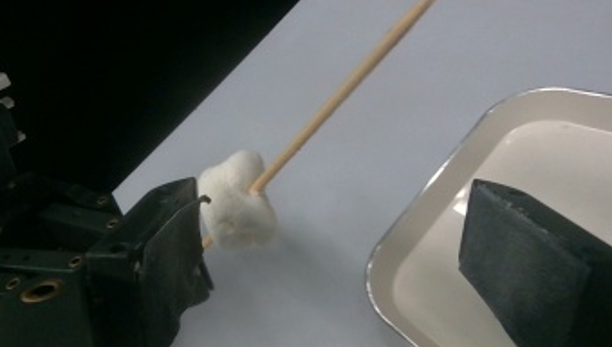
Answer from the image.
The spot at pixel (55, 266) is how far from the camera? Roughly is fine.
15 centimetres

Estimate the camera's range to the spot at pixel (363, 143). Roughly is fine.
28 centimetres

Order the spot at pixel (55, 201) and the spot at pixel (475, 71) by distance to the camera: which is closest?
the spot at pixel (55, 201)

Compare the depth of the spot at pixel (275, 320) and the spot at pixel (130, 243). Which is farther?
the spot at pixel (275, 320)

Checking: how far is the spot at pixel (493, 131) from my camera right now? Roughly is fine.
22 centimetres

